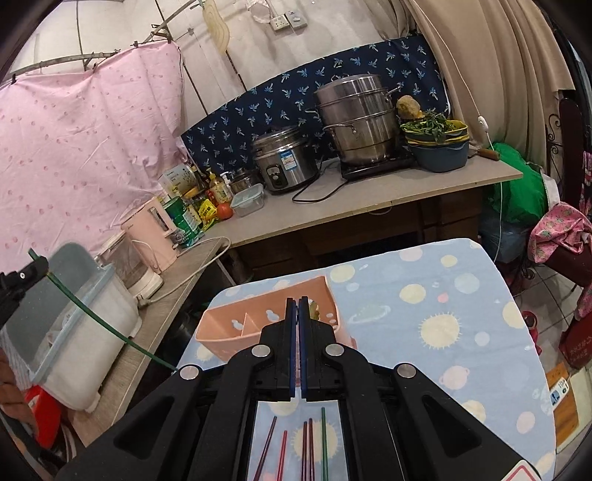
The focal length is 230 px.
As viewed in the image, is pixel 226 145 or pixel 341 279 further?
pixel 226 145

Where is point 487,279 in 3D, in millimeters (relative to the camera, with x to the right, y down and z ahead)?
(332, 55, 298)

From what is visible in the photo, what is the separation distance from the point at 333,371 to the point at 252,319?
260mm

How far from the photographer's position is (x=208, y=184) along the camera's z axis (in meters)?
1.14

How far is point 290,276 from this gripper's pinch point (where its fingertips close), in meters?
0.42

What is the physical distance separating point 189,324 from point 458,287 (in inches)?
30.01

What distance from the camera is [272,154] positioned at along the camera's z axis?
866 millimetres

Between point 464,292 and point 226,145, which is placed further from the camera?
point 226,145

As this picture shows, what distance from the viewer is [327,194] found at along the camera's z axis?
31.11 inches

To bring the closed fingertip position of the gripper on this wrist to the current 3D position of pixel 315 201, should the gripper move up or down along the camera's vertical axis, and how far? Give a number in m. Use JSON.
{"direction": "up", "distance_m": 0.198}

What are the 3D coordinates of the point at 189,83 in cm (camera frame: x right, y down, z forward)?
(-65.8, -100.8, 100.9)

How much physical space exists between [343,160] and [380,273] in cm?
55.3

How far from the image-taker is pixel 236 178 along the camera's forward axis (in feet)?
3.73

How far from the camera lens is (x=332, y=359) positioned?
0.07 metres

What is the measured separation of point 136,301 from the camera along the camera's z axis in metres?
0.56

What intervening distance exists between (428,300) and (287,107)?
1.05 m

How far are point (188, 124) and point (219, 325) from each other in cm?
135.9

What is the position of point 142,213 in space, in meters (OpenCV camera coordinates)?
(-0.552, -0.126, 0.675)

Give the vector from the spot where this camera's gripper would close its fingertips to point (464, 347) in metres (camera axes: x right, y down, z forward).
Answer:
(0.232, 0.101, 0.107)

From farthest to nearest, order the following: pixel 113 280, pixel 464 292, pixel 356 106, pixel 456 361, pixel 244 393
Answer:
pixel 356 106, pixel 113 280, pixel 464 292, pixel 456 361, pixel 244 393

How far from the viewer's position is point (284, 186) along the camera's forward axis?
3.047ft

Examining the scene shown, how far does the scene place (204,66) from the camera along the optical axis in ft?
3.10

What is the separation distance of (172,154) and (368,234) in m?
1.12

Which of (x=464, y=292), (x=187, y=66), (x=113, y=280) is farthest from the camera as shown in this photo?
(x=187, y=66)

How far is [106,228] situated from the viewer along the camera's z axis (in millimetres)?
663

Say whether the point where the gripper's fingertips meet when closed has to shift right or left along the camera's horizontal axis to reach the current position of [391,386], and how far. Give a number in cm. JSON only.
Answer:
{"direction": "right", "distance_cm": 3.1}
